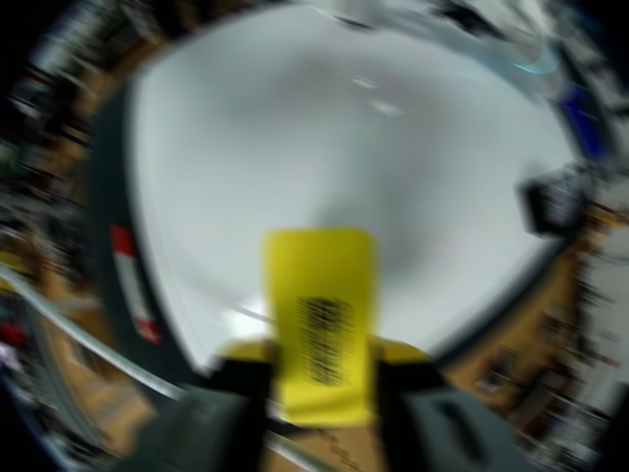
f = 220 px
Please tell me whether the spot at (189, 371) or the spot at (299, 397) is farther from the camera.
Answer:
spot at (189, 371)
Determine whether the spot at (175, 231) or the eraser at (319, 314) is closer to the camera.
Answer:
eraser at (319, 314)
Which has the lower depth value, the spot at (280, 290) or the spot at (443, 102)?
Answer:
spot at (280, 290)
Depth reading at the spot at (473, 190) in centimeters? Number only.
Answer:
19.6
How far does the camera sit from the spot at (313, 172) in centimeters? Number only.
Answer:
19.7
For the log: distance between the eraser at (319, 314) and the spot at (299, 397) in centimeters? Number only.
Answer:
4.8
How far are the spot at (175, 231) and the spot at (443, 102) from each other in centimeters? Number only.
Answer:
34.7
